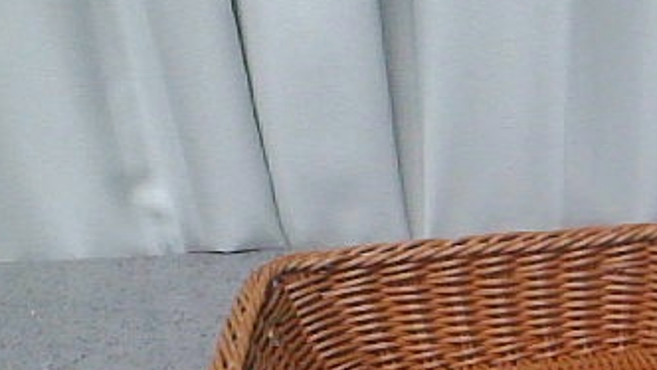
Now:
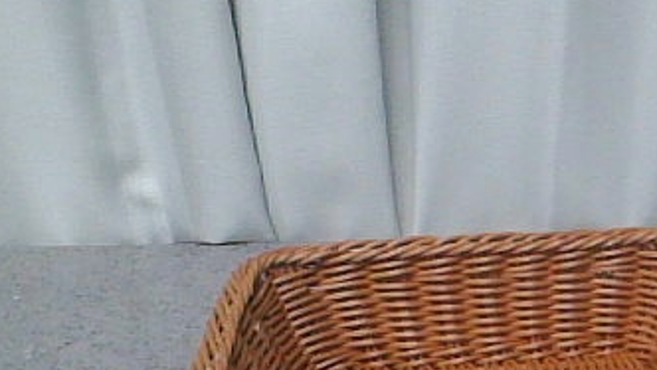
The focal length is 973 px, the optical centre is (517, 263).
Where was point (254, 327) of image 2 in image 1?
[267, 334]
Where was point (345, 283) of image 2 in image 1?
[357, 288]
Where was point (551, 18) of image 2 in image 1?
[554, 16]
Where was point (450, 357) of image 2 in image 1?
[463, 358]
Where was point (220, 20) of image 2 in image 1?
[225, 29]
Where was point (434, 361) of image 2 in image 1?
[447, 362]
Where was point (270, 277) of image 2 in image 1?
[282, 284]
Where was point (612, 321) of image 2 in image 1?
[625, 317]
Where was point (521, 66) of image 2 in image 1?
[526, 65]
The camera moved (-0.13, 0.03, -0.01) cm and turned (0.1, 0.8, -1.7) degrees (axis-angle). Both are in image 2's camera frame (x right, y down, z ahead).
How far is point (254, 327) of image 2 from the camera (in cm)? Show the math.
In image 1: (267, 334)
Lens distortion: small
Without the rotation = (267, 334) rotated by (-0.1, -0.8, 1.7) degrees = (250, 328)
Disparity in x = 250 − 254 = -4 px, too small to triangulate
Estimated depth ≈ 43.8 cm
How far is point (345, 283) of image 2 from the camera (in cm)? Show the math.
In image 1: (357, 288)
Lens distortion: small
Without the rotation = (357, 288) rotated by (-0.1, -0.8, 1.7) degrees = (342, 285)
Disparity in x = 342 − 345 = -3 px, too small to triangulate
Estimated depth ≈ 47.9 cm
